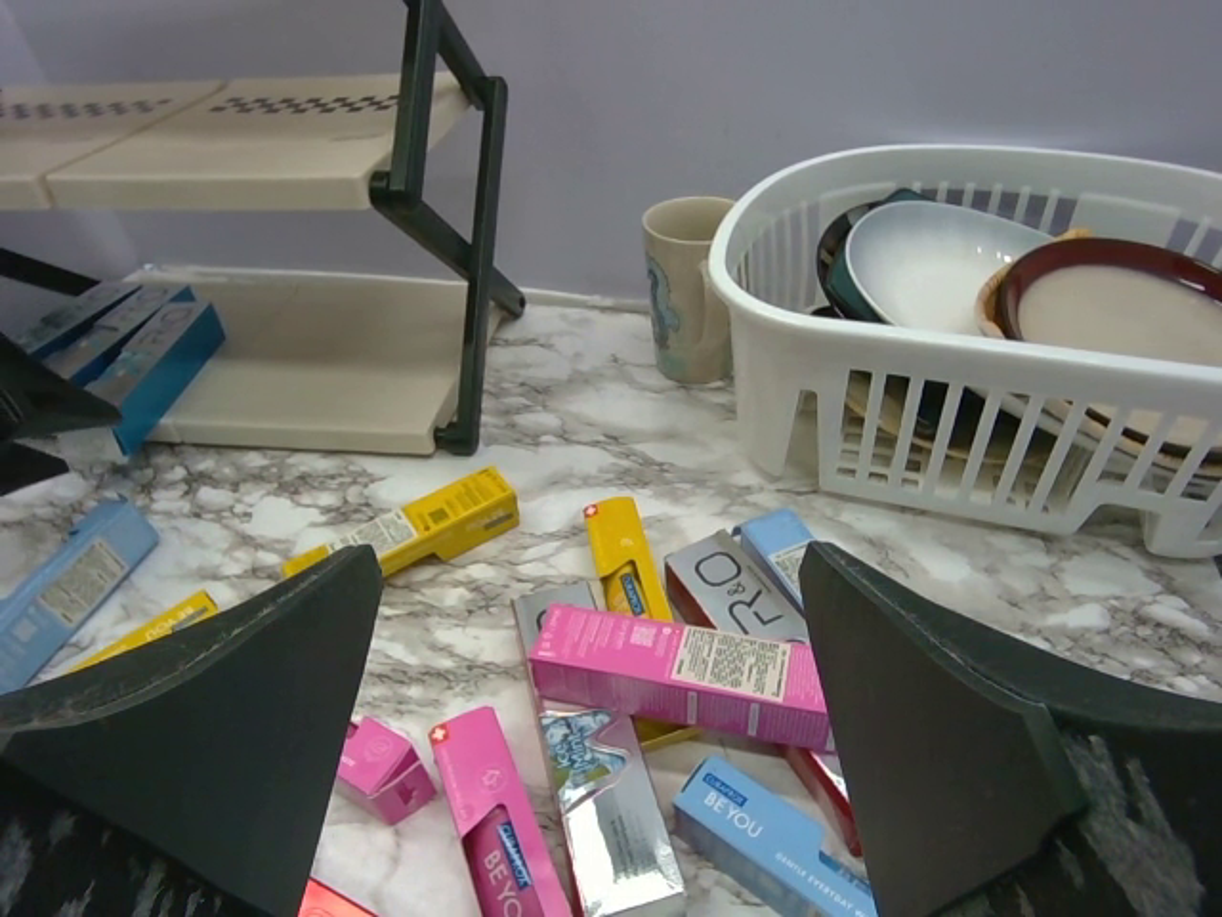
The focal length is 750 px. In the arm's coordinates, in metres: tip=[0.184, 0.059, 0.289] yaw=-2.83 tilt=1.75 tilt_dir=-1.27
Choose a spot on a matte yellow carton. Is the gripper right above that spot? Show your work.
Matte yellow carton: at (472, 511)
Spot straight below the gripper: below the picture
Offset right in the picture ≈ -0.107 m
Offset up in the picture ≈ 0.276 m
Picture right, in the arm's axes = (cos(yaw), sin(yaw)) = (cos(-2.83), sin(-2.83)) = (-0.952, -0.307)
Picture up, in the arm's axes = (-sin(yaw), cos(yaw)) = (0.307, -0.952)
Move = offset right * picture right + offset up * picture up = -0.107 * (-0.952, -0.307) + 0.276 * (0.307, -0.952) = (0.187, -0.230) m
Goal = tip + move = (0.184, 0.059) + (0.187, -0.230) = (0.371, -0.171) m
Distance to move = sqrt(0.187^2 + (-0.230)^2) = 0.296 m
Lined up (within 0.02 m)? 0.296 >= 0.02, so no
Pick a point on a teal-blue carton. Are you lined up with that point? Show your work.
Teal-blue carton: at (736, 822)
Spot straight below the gripper: below the picture
Offset right in the picture ≈ 0.047 m
Offset up in the picture ≈ 0.057 m
Picture right, in the arm's axes = (cos(yaw), sin(yaw)) = (cos(-2.83), sin(-2.83)) = (-0.952, -0.307)
Picture up, in the arm's axes = (-sin(yaw), cos(yaw)) = (0.307, -0.952)
Move = offset right * picture right + offset up * picture up = 0.047 * (-0.952, -0.307) + 0.057 * (0.307, -0.952) = (-0.027, -0.069) m
Goal = tip + move = (0.184, 0.059) + (-0.027, -0.069) = (0.157, -0.010) m
Distance to move = sqrt((-0.027)^2 + (-0.069)^2) = 0.074 m
Lined up (within 0.02 m)? 0.074 >= 0.02, so no
